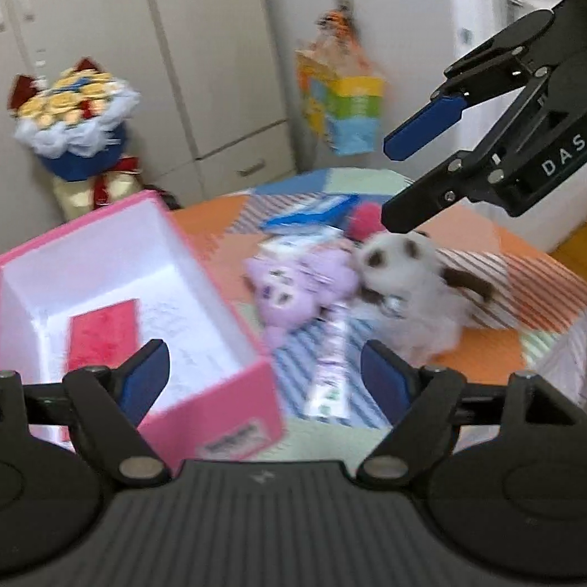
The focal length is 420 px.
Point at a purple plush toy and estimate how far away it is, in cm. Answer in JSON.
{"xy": [292, 292], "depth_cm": 38.7}
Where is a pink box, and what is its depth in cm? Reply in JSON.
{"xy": [217, 408], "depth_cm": 24.4}
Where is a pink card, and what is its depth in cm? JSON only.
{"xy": [103, 335], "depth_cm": 42.6}
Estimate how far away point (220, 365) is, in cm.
37.5
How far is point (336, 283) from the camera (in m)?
0.384
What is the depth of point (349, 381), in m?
0.343
